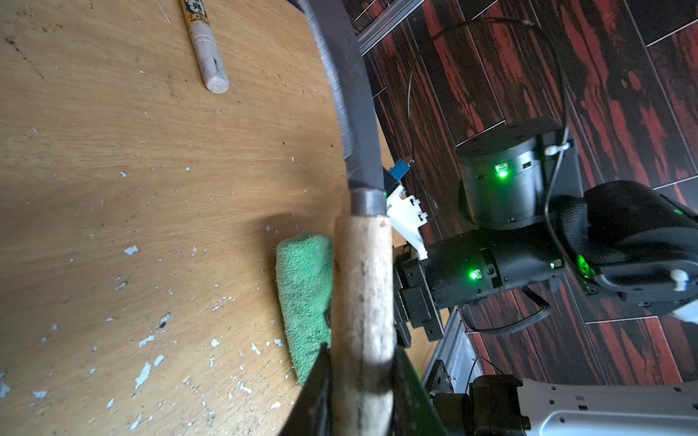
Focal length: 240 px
the depth at the held sickle @ (363,294) (millimeters)?
=> 73 mm
How much distance separates the camera from the green LEDs @ (502,173) (millimeters)?
=> 175 mm
Given point (535,412) and point (171,87), return the one closer to the camera.
=> Point (171,87)
Tell me the distance between point (177,223) and the held sickle @ (363,294). Report lengths in millimeters.
=> 209 mm
how much deeper in the frame is point (514,408) than point (229,411)
Report lengths in millimeters.
=> 100 mm
what is distance of point (171,269) to the camera
Report lengths in millimeters.
=> 197 mm
